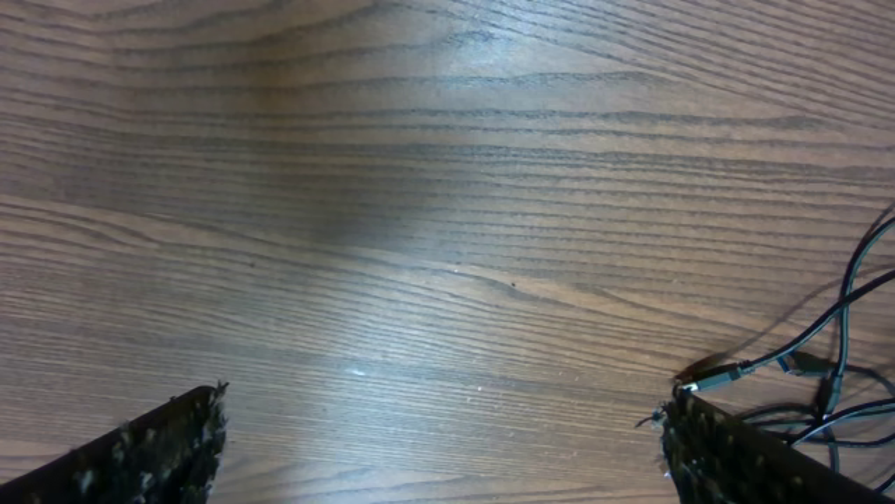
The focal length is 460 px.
Sideways move to line up with the small connector at (709, 378), please.
Answer: Roughly 17.9 cm right.
With 40 cm more along my pointing direction, would I still be short of the small connector at (709, 378)?
Answer: no
